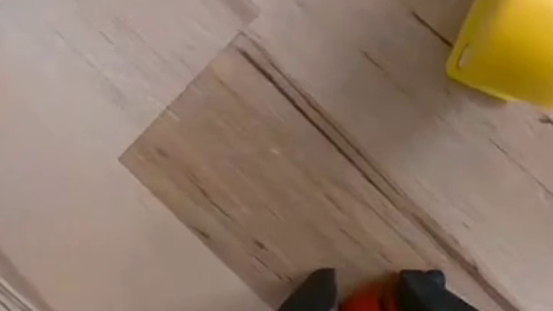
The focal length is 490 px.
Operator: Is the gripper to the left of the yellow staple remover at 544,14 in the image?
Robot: yes
